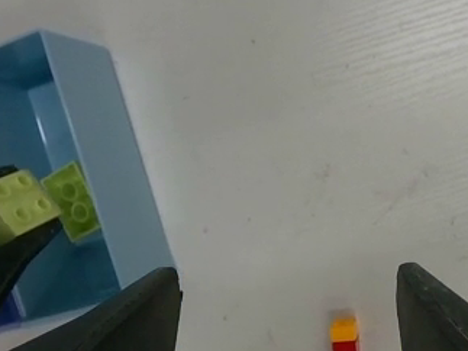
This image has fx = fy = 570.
Right now, the yellow-green lego near [6, 206] is 20.8 centimeters from the gripper tips.
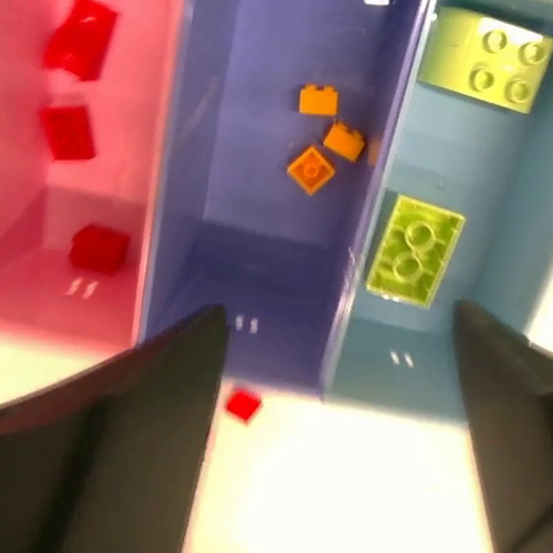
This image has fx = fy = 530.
Right now, the tiny red brick near [102, 247] is 15.3 centimeters from the gripper tips.
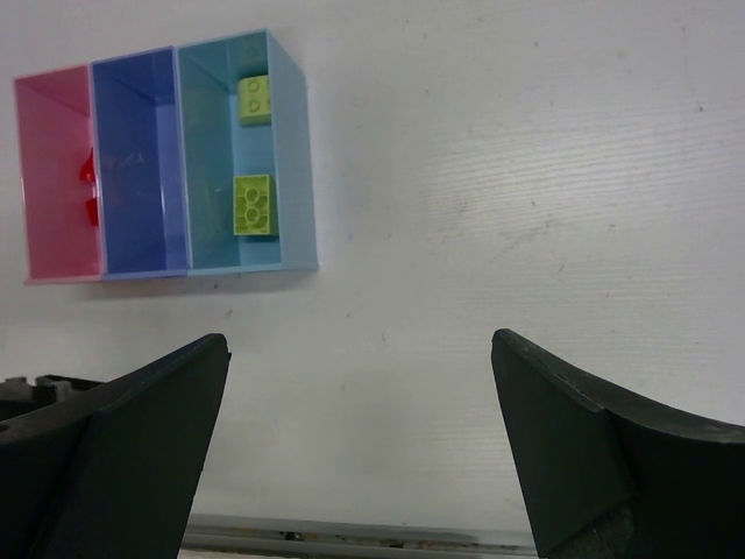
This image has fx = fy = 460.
Right now, the light blue bin near [224, 150] is 29.3 centimeters from the gripper tips.
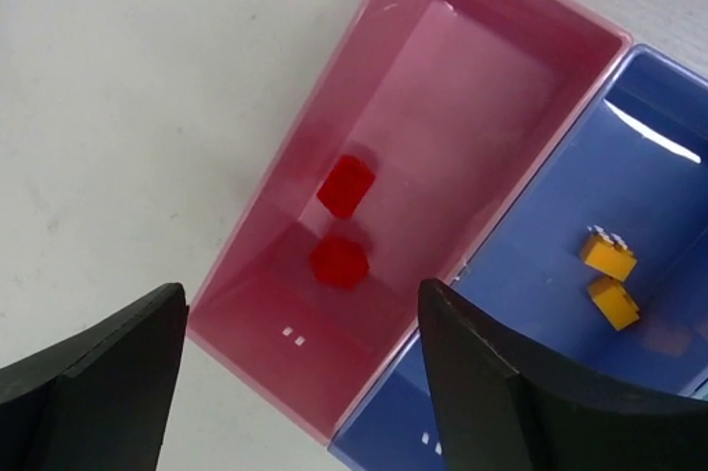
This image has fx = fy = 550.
Right now, the red lego near [349, 179] is 10.8 centimeters from the gripper tips.
